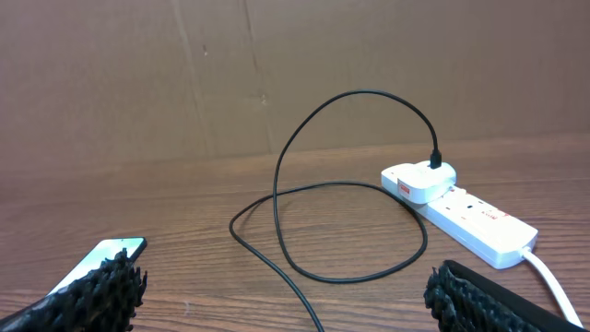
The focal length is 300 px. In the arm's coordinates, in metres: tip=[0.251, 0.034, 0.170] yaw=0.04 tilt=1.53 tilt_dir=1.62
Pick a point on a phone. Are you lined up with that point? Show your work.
Phone: pixel (112, 245)
Going straight down, the gripper lands: below the picture
Error right in the picture ≈ -0.286 m
Error up in the picture ≈ 0.251 m
Picture right, in the arm's axes = (cos(yaw), sin(yaw)) = (cos(0.04), sin(0.04)) = (0.999, 0.040)
Picture up, in the arm's axes = (-sin(yaw), cos(yaw)) = (-0.040, 0.999)
Move = error right × picture right + error up × picture up = -0.286 × (0.999, 0.040) + 0.251 × (-0.040, 0.999) = (-0.296, 0.239) m
New position = tip + move = (0.251, 0.034) + (-0.296, 0.239) = (-0.045, 0.273) m
Distance to move = √((-0.296)² + 0.239²) = 0.380 m
Lined up (within 0.02 m)? 0.380 ≥ 0.02, so no
